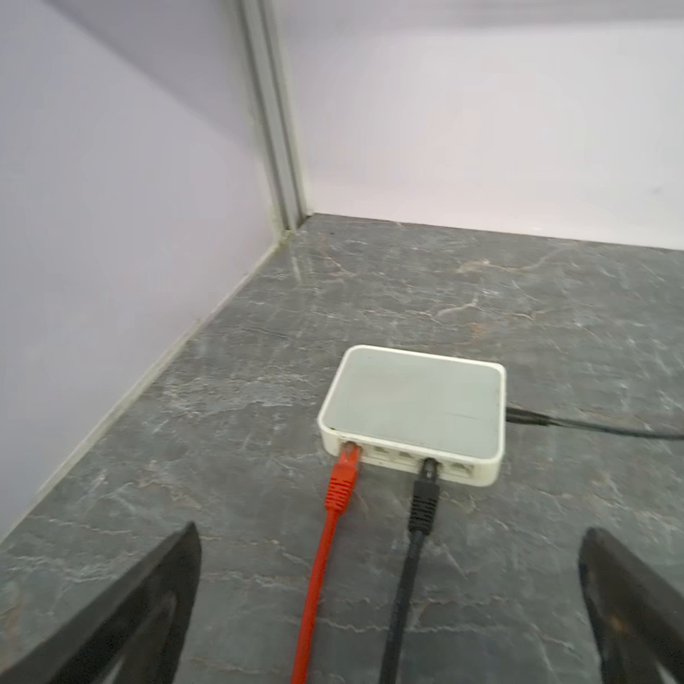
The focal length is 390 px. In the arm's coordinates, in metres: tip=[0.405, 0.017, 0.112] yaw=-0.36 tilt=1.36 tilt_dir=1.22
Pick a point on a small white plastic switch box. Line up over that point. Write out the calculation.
Small white plastic switch box: pixel (410, 403)
Where the gripper would land: (387, 668)
Gap right in the image ≈ 0.018 m
Gap up in the image ≈ 0.113 m
Image right, in the arm's axes = (cos(yaw), sin(yaw)) = (cos(-0.36), sin(-0.36)) = (0.936, -0.352)
Image up, in the arm's axes = (-sin(yaw), cos(yaw)) = (0.352, 0.936)
Move = gap right · image right + gap up · image up = 0.018 · (0.936, -0.352) + 0.113 · (0.352, 0.936) = (0.057, 0.099) m
New position = tip + move = (0.405, 0.017) + (0.057, 0.099) = (0.462, 0.116) m
Length of the move = √(0.057² + 0.099²) = 0.114 m
Lined up before moving (within 0.02 m)? 0.114 ≥ 0.02, so no
